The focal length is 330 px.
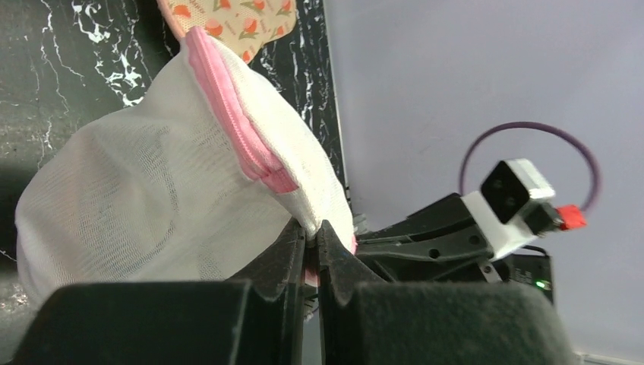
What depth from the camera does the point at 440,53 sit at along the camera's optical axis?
705mm

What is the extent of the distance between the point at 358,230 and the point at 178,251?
2.307 feet

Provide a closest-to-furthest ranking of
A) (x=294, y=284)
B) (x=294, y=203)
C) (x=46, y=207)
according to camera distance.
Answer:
(x=294, y=284) < (x=294, y=203) < (x=46, y=207)

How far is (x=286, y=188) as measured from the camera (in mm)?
117

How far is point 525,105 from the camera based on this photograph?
0.630m

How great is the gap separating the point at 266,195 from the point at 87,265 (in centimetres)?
10.0

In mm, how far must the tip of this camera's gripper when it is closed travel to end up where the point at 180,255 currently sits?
65

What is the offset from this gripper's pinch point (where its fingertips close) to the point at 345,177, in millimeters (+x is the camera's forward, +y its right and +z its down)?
(692, 76, -38)

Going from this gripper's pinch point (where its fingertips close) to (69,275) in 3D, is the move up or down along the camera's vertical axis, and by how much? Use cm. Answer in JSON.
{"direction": "down", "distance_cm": 2.7}

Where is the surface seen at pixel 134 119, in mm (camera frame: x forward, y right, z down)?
(158, -88, -32)

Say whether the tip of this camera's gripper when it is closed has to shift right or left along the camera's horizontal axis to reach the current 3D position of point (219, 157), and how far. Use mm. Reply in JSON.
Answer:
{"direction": "left", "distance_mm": 40}

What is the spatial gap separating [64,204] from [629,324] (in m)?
0.864

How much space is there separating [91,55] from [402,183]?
2.119 ft

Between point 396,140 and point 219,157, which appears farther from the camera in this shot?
point 396,140

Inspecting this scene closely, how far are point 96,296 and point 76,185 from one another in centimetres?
16.6

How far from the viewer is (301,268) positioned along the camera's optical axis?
0.312ft

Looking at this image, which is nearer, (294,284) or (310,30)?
(294,284)

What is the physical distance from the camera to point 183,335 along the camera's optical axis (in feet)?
0.100

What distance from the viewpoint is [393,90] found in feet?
2.548

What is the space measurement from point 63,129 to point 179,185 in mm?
278

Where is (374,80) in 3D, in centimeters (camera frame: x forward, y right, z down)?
(80.0, 14.1, -25.5)

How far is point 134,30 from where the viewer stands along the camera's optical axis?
1.327 feet

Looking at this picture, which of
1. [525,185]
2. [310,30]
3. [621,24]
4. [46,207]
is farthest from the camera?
[310,30]

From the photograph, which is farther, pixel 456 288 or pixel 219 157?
pixel 219 157

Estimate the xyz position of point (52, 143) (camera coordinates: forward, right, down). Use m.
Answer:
(0.328, -0.267, -0.043)

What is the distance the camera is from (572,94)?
23.17 inches

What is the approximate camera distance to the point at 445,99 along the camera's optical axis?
712mm
